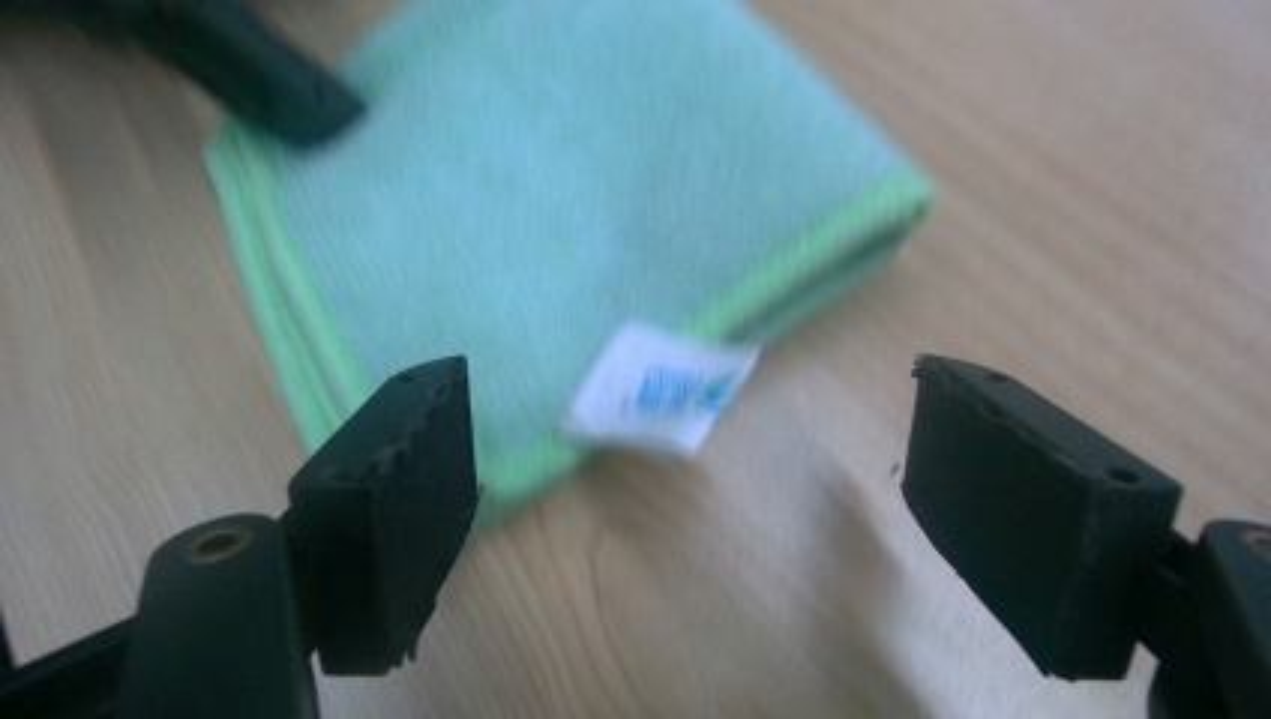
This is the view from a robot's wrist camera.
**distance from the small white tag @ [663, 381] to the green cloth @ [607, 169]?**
5.4 centimeters

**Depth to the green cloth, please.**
14.8 centimeters

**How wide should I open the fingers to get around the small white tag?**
2.8 centimeters

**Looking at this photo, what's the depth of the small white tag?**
12.4 centimeters

